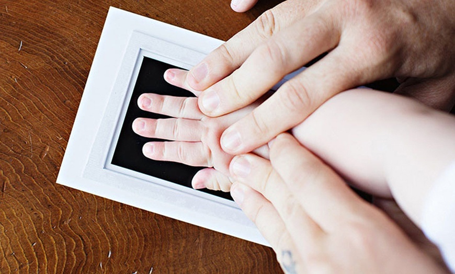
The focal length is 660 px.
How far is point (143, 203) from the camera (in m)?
0.36
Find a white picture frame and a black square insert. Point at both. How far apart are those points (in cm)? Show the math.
White picture frame: at (111, 114), depth ≈ 36.5 cm
Black square insert: at (136, 141), depth ≈ 36.7 cm
Gap across the image ≈ 2.0 cm
Depth gap = 36.7 − 36.5 = 0.2 cm
Total distance = √(gap across the image² + depth gap²) = √(2.0² + 0.2²) = 2.0 cm
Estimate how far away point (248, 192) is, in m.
0.33
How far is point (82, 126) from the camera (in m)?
0.36
